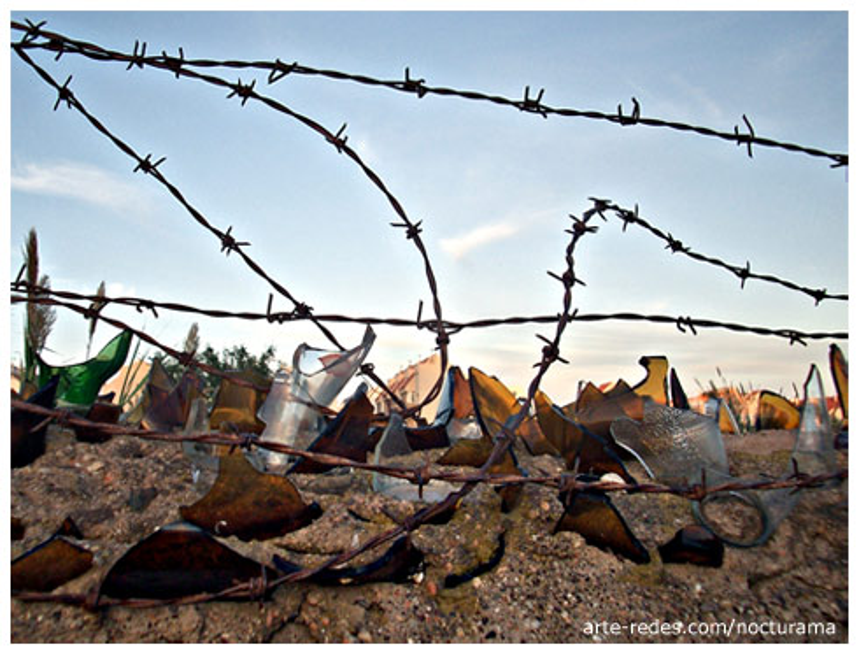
| the broken glass shard at (x=779, y=499) span | 10 centimetres |
| the clear glass shard at (x=305, y=399) length | 13 centimetres |
| estimated depth of the green glass shard at (x=85, y=372) | 75 centimetres |
| length (the amber glass shard at (x=177, y=567)) | 8 centimetres |
